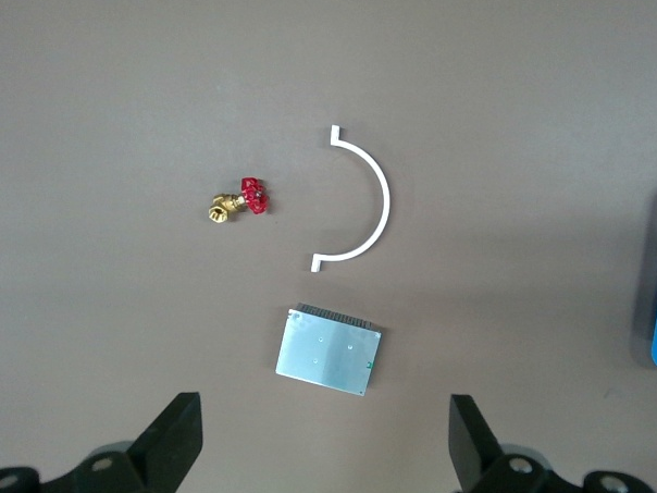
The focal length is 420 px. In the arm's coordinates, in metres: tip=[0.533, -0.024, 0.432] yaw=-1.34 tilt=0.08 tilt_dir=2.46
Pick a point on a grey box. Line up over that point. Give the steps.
Grey box: at (327, 357)
Spot straight below the gripper: (363, 260)
Offset right in the picture ~ -0.050 m
Offset up in the picture ~ -0.131 m
Picture right, in the arm's axes = (cos(yaw), sin(yaw)) = (cos(-1.34), sin(-1.34)) = (0.229, -0.973)
Picture up, in the arm's axes = (-sin(yaw), cos(yaw)) = (0.973, 0.229)
Move = offset right * picture right + offset up * picture up = -0.050 * (0.229, -0.973) + (-0.131) * (0.973, 0.229) = (-0.139, 0.019) m
Goal = tip + move = (0.533, -0.024) + (-0.139, 0.019) = (0.394, -0.005) m
Distance to move = sqrt((-0.139)**2 + 0.019**2) = 0.140 m
Lined up before moving (within 0.02 m)? 0.140 >= 0.02, so no
